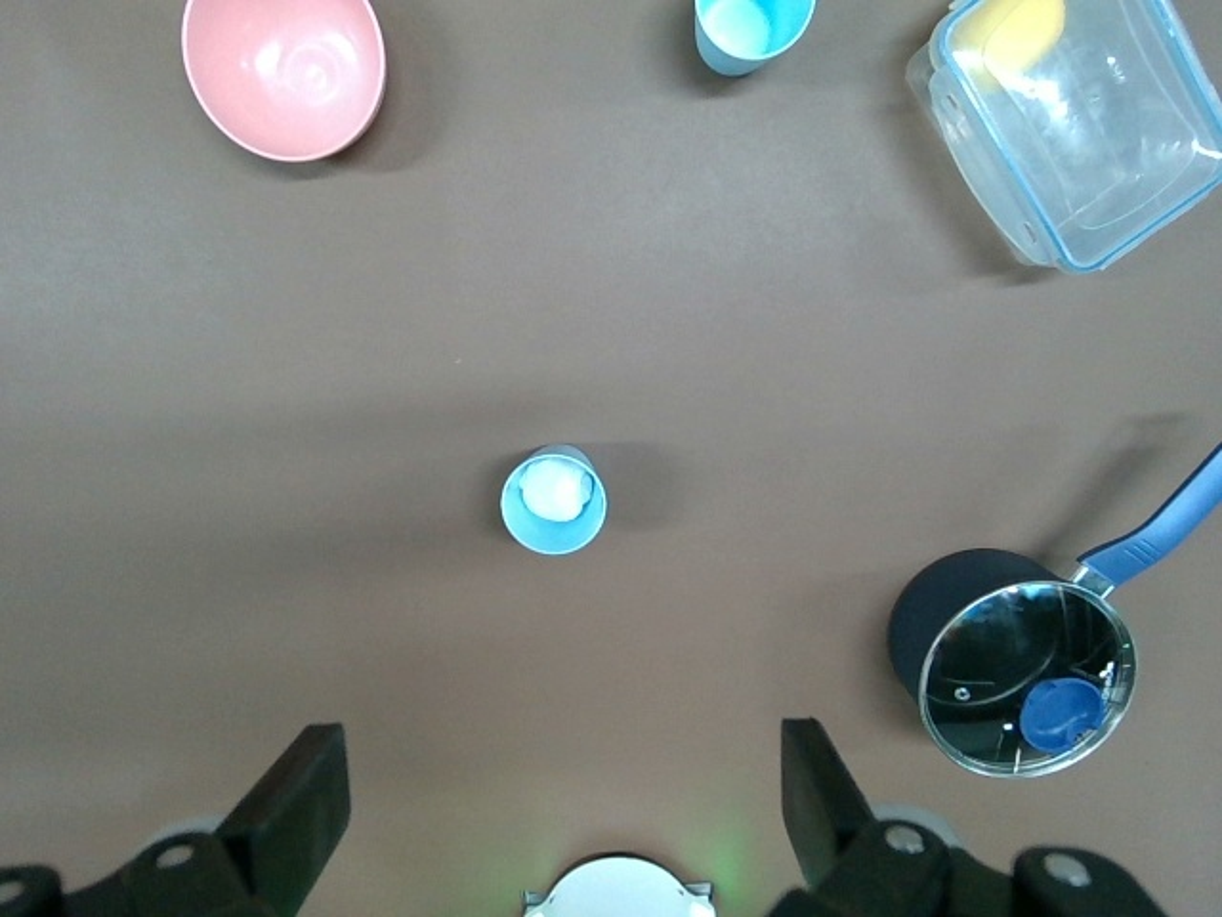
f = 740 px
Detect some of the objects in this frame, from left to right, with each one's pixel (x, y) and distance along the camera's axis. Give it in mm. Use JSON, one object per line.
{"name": "pink bowl", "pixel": [293, 81], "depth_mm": 530}
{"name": "blue cup", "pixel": [554, 503], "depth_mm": 598}
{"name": "white ball", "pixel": [554, 490], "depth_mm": 597}
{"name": "dark blue saucepan", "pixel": [1014, 667], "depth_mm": 625}
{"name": "clear plastic food container", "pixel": [1081, 128], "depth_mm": 528}

